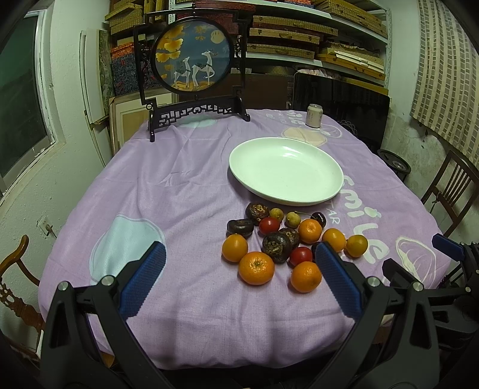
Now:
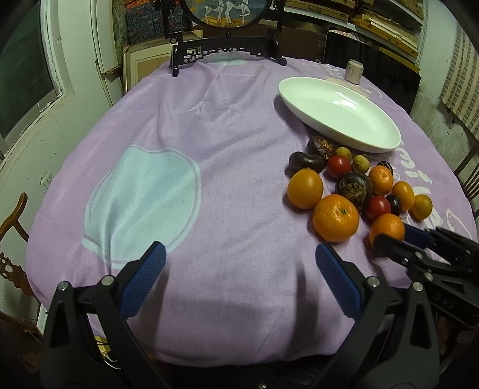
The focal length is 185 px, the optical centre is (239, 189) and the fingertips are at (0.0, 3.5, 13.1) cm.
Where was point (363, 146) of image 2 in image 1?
[297, 203]
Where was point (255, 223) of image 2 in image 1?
[201, 272]
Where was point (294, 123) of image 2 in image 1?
[241, 189]
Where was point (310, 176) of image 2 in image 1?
[237, 239]
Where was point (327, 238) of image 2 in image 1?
[249, 282]
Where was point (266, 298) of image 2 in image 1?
[203, 319]
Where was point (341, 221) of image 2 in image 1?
[255, 272]
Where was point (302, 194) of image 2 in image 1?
[231, 253]
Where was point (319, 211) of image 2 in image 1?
[241, 265]
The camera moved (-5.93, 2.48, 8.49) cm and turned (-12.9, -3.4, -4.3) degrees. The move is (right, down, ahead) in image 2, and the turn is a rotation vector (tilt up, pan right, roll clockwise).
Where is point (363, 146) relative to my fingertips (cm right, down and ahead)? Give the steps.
In image 1: (297, 203)
Lens distortion: too large to triangulate
Depth ~ 20.7 cm
Right of the camera ~ 17.0 cm
Down from the camera ~ -6.0 cm
From the fingertips = (right, down, depth) - fingertips = (17.0, -6.0, 20.7) - (0.0, 3.5, 13.1) = (17.0, -9.5, 7.6) cm
Between the fingers? no
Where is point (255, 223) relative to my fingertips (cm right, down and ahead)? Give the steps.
In image 1: (201, 272)
Lens distortion: too large to triangulate
Depth ~ 16.4 cm
Right of the camera = (x - centre x) * depth / focal length = (255 - 239) * 16.4 / 185 = 1.4 cm
Down from the camera = (y - centre y) * depth / focal length = (223 - 189) * 16.4 / 185 = 3.0 cm
From the fingertips = (right, down, depth) - fingertips = (1.4, 3.0, 16.4) - (0.0, 3.5, 13.1) = (1.4, -0.5, 3.3) cm
Between the fingers? no
